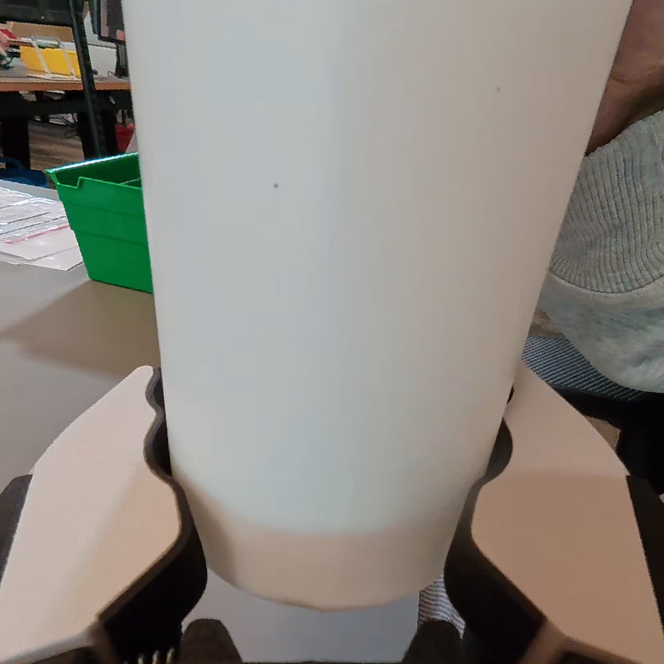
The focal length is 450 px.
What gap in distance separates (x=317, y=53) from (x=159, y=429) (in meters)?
0.076

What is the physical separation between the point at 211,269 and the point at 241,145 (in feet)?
0.056

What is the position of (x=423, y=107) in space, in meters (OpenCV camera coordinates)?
(0.011, -0.026, 0.058)

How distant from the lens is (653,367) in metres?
0.237

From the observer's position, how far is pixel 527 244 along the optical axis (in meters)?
0.071

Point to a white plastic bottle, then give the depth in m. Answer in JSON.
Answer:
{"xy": [338, 205], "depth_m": 0.060}

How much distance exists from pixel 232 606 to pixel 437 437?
0.550 feet

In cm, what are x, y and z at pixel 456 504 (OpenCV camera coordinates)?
(2.5, 3.5, 8.7)

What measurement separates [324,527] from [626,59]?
0.171 metres

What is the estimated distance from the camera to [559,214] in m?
0.074

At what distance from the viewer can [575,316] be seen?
0.240 meters

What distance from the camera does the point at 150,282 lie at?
1.475ft

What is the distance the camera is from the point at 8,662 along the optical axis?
5.1 centimetres

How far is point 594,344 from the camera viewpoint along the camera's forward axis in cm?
24.7

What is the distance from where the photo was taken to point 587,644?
54mm

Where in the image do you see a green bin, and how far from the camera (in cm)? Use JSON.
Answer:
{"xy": [106, 216], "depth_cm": 41.9}
